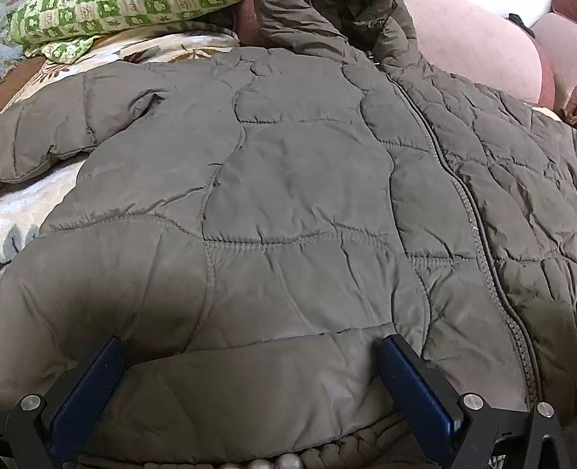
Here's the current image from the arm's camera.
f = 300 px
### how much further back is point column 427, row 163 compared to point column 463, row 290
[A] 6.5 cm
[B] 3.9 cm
[A]

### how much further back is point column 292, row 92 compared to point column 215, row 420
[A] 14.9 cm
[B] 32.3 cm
[A]

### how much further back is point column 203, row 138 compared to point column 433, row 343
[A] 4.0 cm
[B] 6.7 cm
[B]

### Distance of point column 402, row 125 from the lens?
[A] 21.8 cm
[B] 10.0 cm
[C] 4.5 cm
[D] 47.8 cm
[A]

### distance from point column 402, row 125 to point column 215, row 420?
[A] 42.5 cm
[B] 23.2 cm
[B]

